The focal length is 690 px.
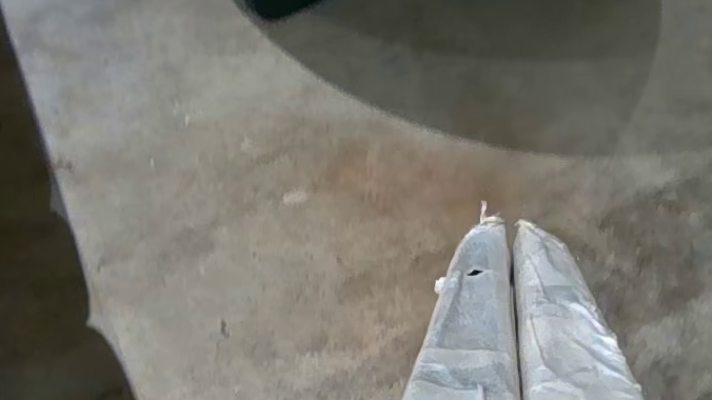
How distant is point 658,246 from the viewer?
75.4 centimetres

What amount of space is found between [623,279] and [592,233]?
2.58 inches

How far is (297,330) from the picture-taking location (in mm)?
733

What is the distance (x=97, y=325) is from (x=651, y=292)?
605mm

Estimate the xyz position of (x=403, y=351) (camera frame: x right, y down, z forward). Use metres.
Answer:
(0.051, 0.160, 0.709)

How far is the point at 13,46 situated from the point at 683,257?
87.3 centimetres

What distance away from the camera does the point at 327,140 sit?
2.806ft

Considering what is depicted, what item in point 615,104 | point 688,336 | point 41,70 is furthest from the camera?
point 41,70

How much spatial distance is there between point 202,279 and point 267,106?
240 millimetres

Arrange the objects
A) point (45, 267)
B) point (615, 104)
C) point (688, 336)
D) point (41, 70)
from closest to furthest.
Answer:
1. point (688, 336)
2. point (45, 267)
3. point (615, 104)
4. point (41, 70)

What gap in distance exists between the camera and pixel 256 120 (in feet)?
2.877

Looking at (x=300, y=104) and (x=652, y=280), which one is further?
(x=300, y=104)

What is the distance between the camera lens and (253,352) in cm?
72.4

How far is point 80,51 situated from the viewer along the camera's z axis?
3.106 ft

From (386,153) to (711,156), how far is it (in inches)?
15.94

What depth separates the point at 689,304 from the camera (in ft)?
2.347

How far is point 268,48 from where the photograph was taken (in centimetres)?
93.4

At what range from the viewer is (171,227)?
2.643ft

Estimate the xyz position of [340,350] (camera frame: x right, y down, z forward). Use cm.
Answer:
(-1.5, 16.0, 71.9)

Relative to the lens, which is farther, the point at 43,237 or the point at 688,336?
the point at 43,237

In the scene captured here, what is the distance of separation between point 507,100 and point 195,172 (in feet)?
1.288

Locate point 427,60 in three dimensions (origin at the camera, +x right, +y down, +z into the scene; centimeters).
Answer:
(9.5, -17.9, 91.1)

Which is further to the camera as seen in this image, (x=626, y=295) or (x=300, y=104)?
(x=300, y=104)
